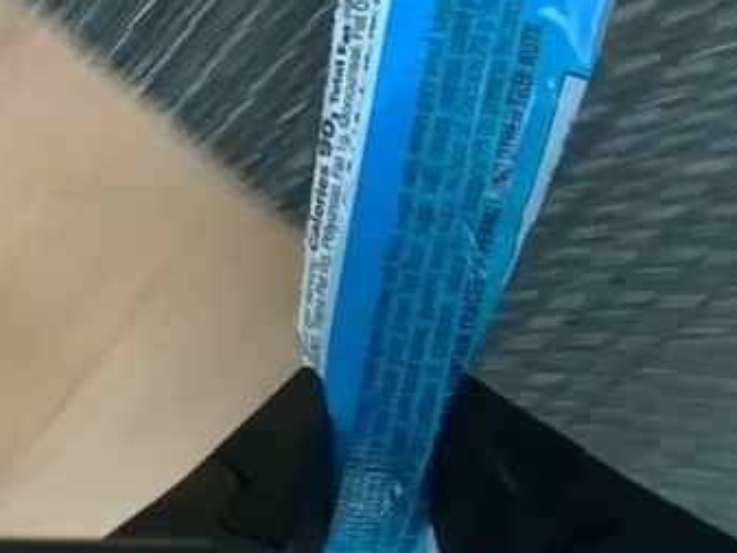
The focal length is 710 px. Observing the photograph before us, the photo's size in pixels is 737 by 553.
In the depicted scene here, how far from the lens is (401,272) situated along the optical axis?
8.6 centimetres

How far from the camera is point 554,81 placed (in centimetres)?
8.3

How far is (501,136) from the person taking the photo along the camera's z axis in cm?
8.4

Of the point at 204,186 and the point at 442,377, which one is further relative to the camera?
the point at 204,186

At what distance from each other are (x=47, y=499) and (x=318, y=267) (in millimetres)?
81

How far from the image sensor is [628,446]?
0.428ft

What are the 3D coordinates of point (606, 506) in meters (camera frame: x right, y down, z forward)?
(0.021, 0.020, 0.065)

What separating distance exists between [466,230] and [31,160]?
0.072 m

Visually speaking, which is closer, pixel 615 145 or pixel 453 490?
pixel 453 490

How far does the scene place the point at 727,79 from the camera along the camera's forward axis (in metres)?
0.113

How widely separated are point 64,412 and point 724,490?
120 millimetres

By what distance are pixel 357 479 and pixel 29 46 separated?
0.082 meters

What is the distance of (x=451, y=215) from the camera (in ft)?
0.280

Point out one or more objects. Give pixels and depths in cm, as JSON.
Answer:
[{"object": "blue granola bar", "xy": [453, 199], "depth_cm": 8.5}]

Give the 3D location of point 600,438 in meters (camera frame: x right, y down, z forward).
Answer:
(0.040, 0.028, 0.130)

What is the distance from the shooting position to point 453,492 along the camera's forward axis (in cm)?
8.2

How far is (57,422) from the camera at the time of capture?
12.4 cm
